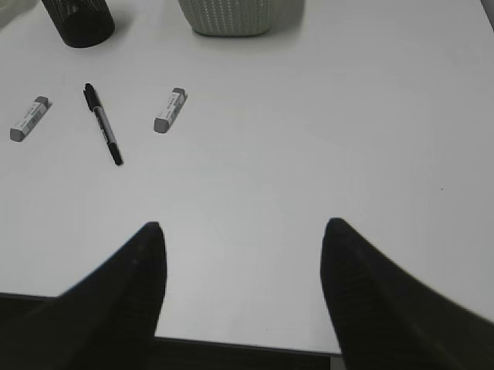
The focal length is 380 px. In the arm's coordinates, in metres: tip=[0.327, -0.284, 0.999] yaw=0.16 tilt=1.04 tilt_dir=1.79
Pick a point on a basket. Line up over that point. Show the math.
Basket: at (228, 15)
Spot straight below the gripper: (270, 363)
Offset right in the picture ≈ -0.031 m
Offset up in the picture ≈ 0.397 m
Picture right, in the arm's axes = (cos(yaw), sin(yaw)) = (cos(0.16), sin(0.16)) = (0.987, 0.159)
Picture up, in the arm's axes = (-sin(yaw), cos(yaw)) = (-0.159, 0.987)
Move = offset right × picture right + offset up × picture up = -0.031 × (0.987, 0.159) + 0.397 × (-0.159, 0.987) = (-0.094, 0.387) m
New position = tip + move = (0.327, -0.284) + (-0.094, 0.387) = (0.233, 0.103) m
Distance to move = √((-0.094)² + 0.387²) = 0.398 m
Lined up to begin with (within 0.02 m)? 0.398 ≥ 0.02, so no
